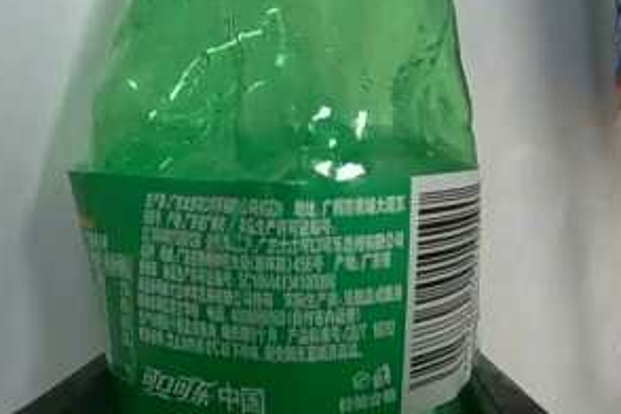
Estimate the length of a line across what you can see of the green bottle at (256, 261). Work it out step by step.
Physical span ≈ 5.3 cm
Edges: (93, 261), (476, 261)
Apparent span = 476 - 93 = 383 px
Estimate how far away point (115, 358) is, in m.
0.121
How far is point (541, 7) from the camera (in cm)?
17.5
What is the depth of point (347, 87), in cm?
10.5
